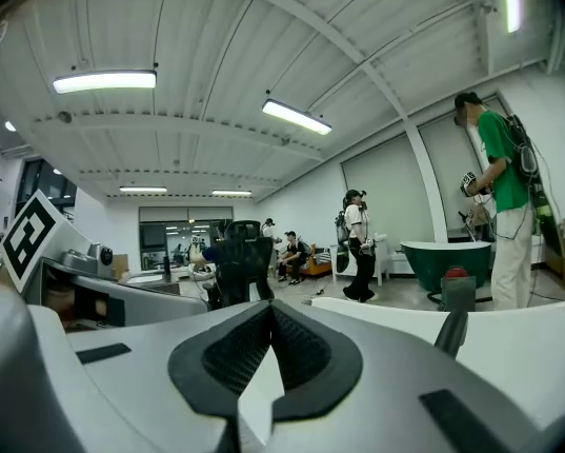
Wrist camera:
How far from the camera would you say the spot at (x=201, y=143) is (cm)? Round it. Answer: Around 261 centimeters
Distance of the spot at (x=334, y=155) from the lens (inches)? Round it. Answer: Around 132 inches
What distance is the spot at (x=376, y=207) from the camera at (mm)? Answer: Around 3013 millimeters
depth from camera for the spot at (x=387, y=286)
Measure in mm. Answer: Around 2287 millimeters
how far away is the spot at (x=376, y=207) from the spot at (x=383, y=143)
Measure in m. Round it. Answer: Around 1.29 meters
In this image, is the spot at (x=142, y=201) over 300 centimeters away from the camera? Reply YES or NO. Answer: YES
